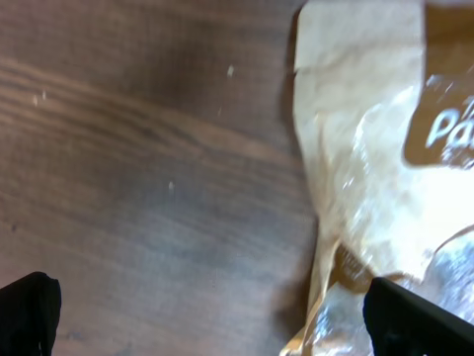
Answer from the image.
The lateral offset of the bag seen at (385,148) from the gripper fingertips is 0.068 meters to the right.
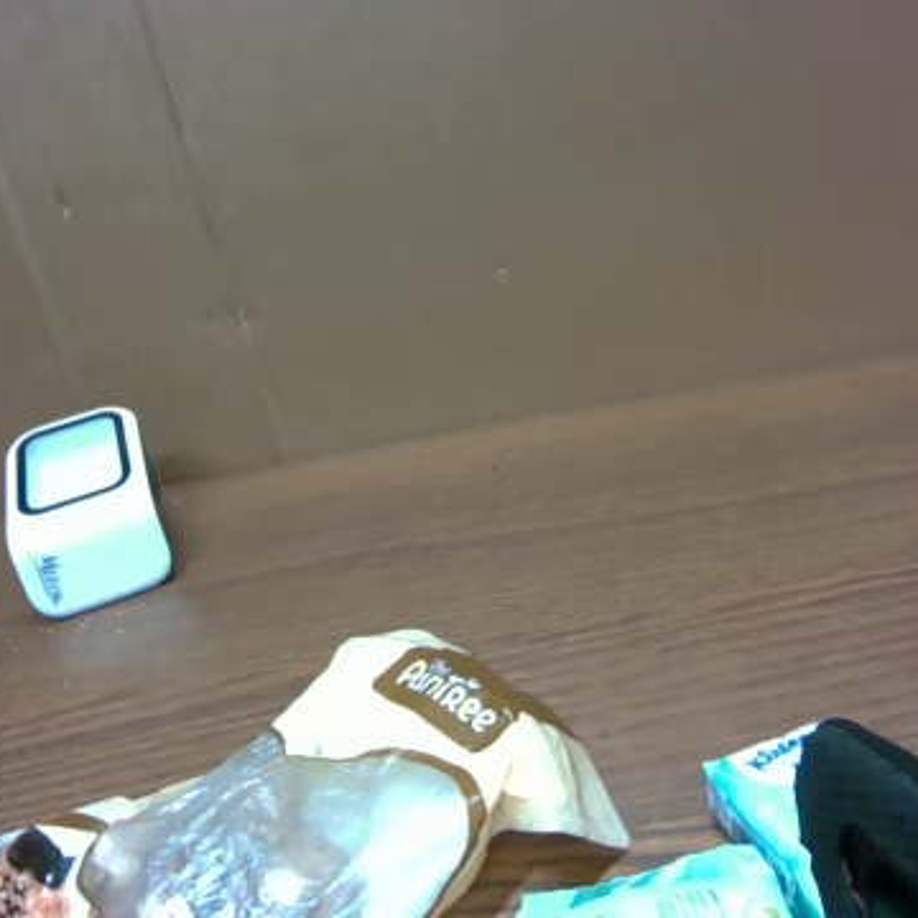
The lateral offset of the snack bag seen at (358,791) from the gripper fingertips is 0.017 meters to the left.
